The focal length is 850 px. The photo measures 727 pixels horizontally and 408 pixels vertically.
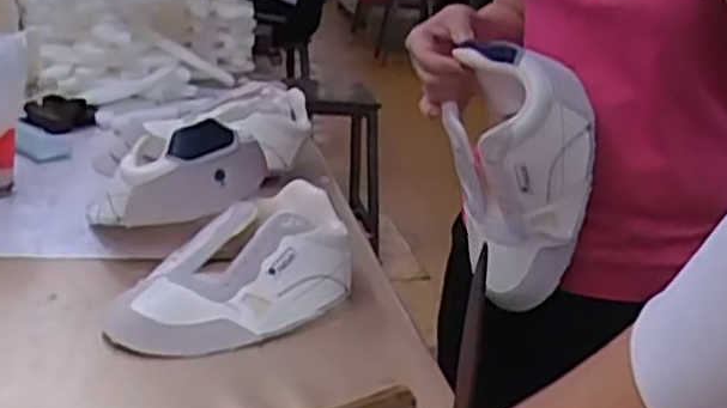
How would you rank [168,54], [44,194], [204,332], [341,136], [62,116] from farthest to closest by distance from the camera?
1. [341,136]
2. [168,54]
3. [62,116]
4. [44,194]
5. [204,332]

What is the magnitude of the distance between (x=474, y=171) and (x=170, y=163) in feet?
0.926

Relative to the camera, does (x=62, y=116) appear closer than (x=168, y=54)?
Yes

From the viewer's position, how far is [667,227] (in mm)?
769

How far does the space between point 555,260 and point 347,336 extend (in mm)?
199

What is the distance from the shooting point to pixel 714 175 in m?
0.765

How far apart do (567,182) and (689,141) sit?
4.88 inches

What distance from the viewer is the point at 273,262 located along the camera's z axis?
743mm

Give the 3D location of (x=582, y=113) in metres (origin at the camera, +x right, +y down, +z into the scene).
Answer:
(0.185, -0.077, 0.713)

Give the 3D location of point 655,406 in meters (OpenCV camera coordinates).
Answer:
(0.105, 0.073, 0.303)

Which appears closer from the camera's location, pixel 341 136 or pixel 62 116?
pixel 62 116

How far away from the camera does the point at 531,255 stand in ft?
2.536

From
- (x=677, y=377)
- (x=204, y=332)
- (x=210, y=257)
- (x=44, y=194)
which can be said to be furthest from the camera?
(x=44, y=194)

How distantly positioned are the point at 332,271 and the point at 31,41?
764 mm

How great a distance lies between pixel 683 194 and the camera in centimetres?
76.4

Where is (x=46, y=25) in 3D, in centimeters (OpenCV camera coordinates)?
(-49.2, -27.6, 132.1)

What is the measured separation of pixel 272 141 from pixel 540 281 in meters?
0.434

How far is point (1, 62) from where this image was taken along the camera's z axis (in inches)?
36.41

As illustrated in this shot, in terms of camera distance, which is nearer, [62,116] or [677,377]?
[677,377]

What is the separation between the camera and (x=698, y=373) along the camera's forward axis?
11.35 inches

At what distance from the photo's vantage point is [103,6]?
1.387 meters

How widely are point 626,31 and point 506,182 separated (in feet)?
0.539

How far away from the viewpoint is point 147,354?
0.678 m
